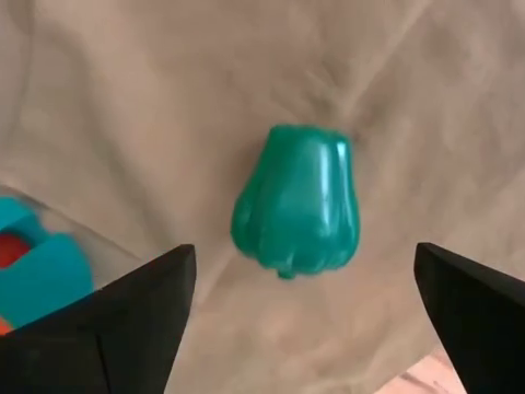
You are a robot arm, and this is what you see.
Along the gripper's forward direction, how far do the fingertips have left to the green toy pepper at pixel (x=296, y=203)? 12 millimetres.
